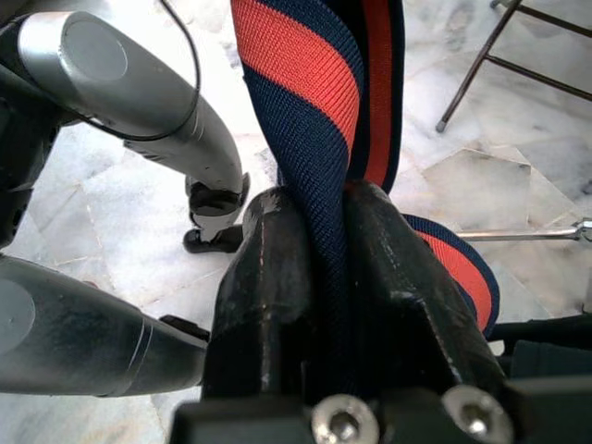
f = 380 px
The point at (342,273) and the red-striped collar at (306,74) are 39 mm apart.
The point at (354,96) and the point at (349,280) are 38 mm apart.
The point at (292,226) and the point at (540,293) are 1102 mm apart.
